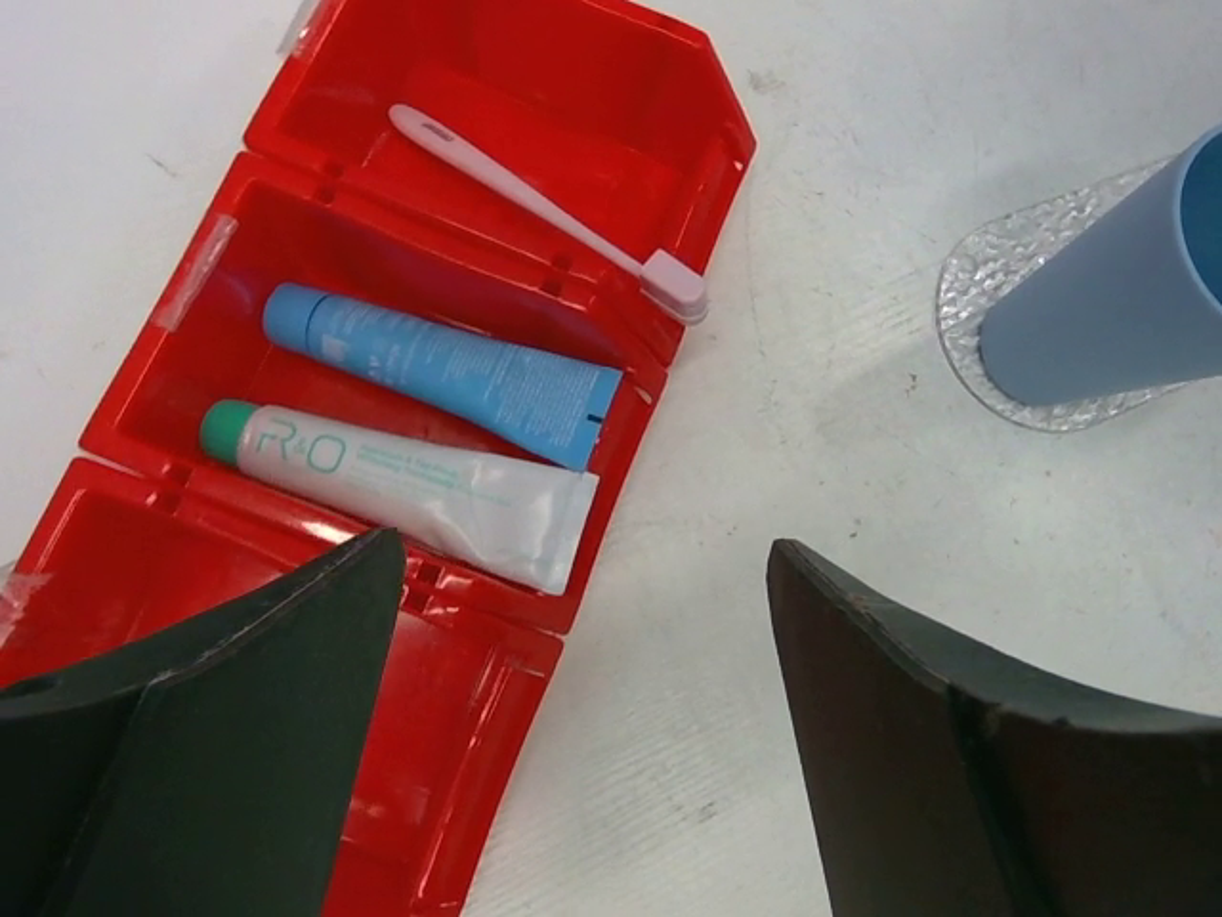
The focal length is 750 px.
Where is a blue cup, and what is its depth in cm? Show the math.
Location: (1117, 316)
Edges: (1086, 229), (1204, 377)
Size in the image = sqrt((1204 - 1086)**2 + (377 - 229)**2) = 189 px
True size ~ 7.1 cm
Depth = focal length * true size / size in the image = 750 * 7.1 / 189 = 28.2 cm
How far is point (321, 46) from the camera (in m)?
0.279
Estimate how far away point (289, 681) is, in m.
0.099
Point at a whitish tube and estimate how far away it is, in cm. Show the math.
Location: (503, 514)
Edges: (205, 419), (579, 536)
Size in the image = sqrt((579 - 205)**2 + (536 - 419)**2) = 392 px
True size ~ 15.5 cm
Depth = focal length * true size / size in the image = 750 * 15.5 / 392 = 29.7 cm
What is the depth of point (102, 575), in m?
0.261
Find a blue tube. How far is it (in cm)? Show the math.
Location: (541, 400)
Edges: (266, 331), (602, 421)
Size in the image = sqrt((602 - 266)**2 + (421 - 331)**2) = 348 px
True size ~ 14.5 cm
Depth = focal length * true size / size in the image = 750 * 14.5 / 348 = 31.2 cm
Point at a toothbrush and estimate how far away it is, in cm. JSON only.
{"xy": [673, 285], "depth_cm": 28.9}
